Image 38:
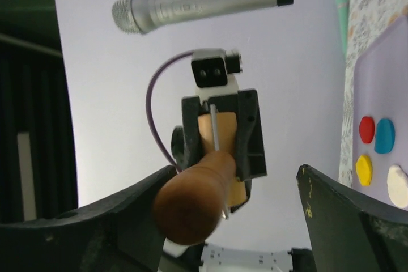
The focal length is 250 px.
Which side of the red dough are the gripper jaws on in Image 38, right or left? Left
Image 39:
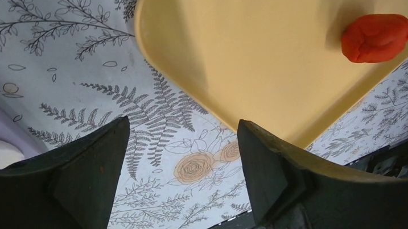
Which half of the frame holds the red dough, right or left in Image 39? Right
